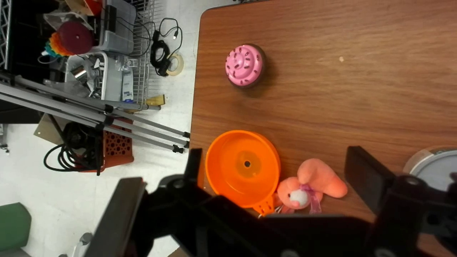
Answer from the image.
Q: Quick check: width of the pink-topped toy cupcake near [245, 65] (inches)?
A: 1.6 in.
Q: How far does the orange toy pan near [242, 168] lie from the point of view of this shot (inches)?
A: 12.4 in.
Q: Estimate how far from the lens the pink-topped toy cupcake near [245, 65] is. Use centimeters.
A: 27.4 cm.
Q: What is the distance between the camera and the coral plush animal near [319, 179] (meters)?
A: 0.257 m.
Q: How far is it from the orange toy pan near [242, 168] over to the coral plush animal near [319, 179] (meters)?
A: 0.093 m.
